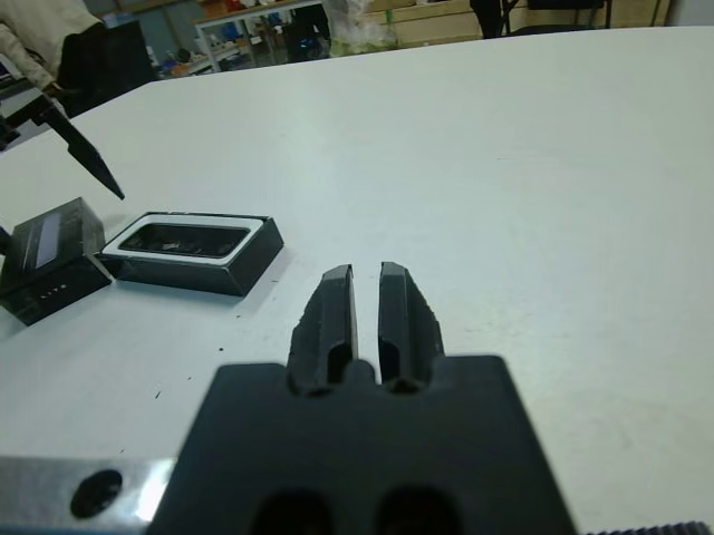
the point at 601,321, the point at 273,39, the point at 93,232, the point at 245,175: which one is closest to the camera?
the point at 601,321

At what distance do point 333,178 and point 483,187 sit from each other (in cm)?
11.9

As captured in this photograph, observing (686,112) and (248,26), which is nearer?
(686,112)

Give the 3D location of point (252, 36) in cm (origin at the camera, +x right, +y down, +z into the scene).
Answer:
(-124.9, -269.0, 353.2)

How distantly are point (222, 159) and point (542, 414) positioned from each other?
35.8 cm

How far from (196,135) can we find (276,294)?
0.349m

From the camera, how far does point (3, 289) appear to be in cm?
18.9

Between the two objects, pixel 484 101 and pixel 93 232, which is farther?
pixel 484 101

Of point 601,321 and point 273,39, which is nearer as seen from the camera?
point 601,321

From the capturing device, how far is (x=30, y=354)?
0.591 feet

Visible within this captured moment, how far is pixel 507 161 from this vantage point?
9.60 inches

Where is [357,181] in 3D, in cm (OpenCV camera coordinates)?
(-0.9, -8.3, 26.1)

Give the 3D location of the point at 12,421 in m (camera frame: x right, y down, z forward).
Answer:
(-0.168, 0.064, 0.149)

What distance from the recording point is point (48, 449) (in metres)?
0.136

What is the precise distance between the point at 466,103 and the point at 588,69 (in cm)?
14.1

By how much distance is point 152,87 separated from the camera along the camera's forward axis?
0.736m

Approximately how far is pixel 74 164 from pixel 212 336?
1.445ft

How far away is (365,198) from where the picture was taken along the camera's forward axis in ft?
0.785

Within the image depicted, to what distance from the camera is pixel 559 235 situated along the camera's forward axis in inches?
7.00

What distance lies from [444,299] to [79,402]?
0.177 metres

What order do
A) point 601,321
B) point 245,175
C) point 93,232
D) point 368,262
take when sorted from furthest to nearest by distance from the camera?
point 245,175
point 93,232
point 368,262
point 601,321

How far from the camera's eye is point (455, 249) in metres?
0.184

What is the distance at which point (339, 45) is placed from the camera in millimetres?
2167
